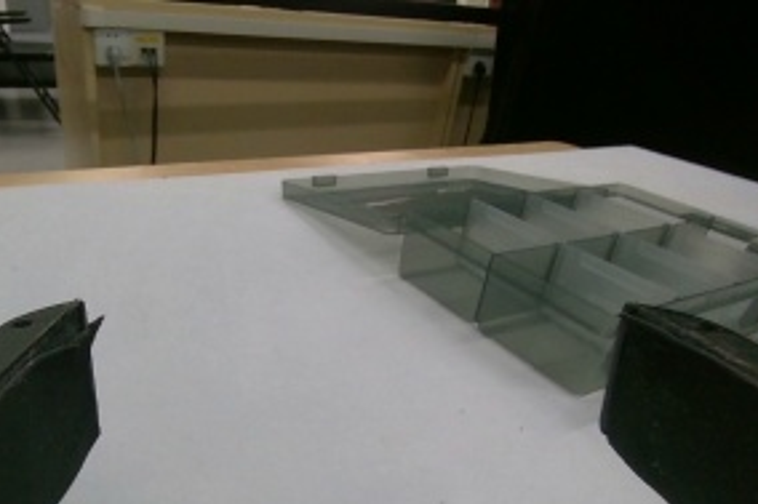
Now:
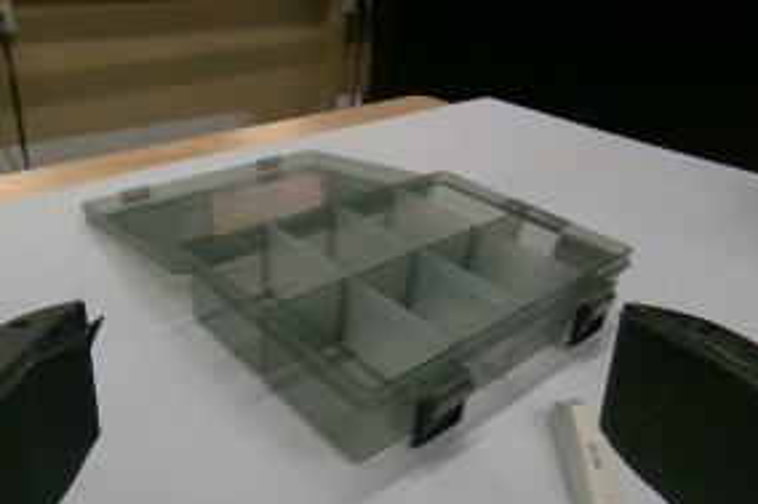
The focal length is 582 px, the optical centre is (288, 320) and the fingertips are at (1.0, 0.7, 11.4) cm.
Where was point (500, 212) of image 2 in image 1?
[684, 221]
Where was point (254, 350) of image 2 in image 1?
[471, 301]
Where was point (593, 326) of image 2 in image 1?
out of view
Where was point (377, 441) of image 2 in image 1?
[598, 380]
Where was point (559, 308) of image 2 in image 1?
out of view
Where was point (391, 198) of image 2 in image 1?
[575, 198]
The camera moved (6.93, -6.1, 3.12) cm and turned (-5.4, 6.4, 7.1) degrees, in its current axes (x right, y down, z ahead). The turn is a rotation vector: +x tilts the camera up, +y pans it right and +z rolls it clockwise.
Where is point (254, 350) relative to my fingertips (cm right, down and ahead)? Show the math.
In image 1: (471, 301)
Lens distortion: small
With the camera's turn undone = (471, 301) rotated by (5.4, -6.4, -7.1) degrees = (396, 229)
Parallax in x = 396 - 254 = 142 px
Pixels from centre = 396 - 288 = 108 px
Depth = (focal length · move right - pixels from centre · move ahead) / parallax = (582 · 6.93 - 108 · 3.12) / 142 = (4033.26 - 336.96) / 142 = 3696.3 / 142 = 26.0 cm
Right of the camera = (x - centre x) · depth / focal length = (254 - 288) · 26.0 / 582 = -1.5 cm
Down from the camera = (y - centre y) · depth / focal length = (350 - 320) · 26.0 / 582 = 1.3 cm
Offset = (right, down, depth) - fingertips = (-1.5, 1.3, 26.0) - (1.0, 0.7, 11.4) = (-2.5, 0.6, 14.6) cm
Between the fingers? no
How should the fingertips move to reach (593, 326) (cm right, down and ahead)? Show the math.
In image 1: out of view, so can't triangulate
Depth ≈ 29.4 cm
Right of the camera = (x - centre x) · depth / focal length = (593 - 288) · 29.4 / 582 = 15.4 cm
Down from the camera = (y - centre y) · depth / focal length = (326 - 320) · 29.4 / 582 = 0.3 cm
Offset = (right, down, depth) - fingertips = (15.4, 0.3, 29.4) - (1.0, 0.7, 11.4) = (14.4, -0.4, 18.0) cm
Between the fingers? no
